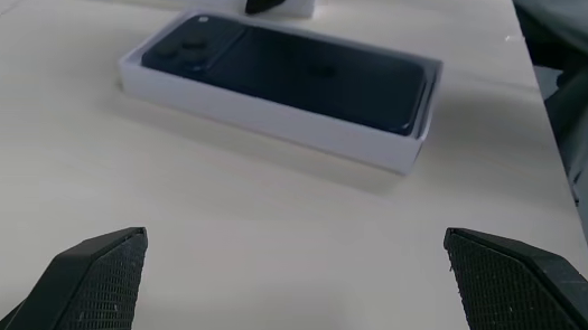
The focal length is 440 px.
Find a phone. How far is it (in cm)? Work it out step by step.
Location: (213, 48)
Edges: (165, 35), (421, 99)
Apparent span = sqrt((421 - 165)**2 + (99 - 35)**2) = 264 px
Actual span ~ 15.6 cm
Distance = focal length * actual span / apparent span = 440 * 15.6 / 264 = 26.0 cm
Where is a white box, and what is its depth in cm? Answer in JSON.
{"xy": [335, 135], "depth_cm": 22.2}
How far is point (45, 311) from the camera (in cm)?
6.4
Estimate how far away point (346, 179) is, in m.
0.214
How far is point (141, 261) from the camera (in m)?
0.100
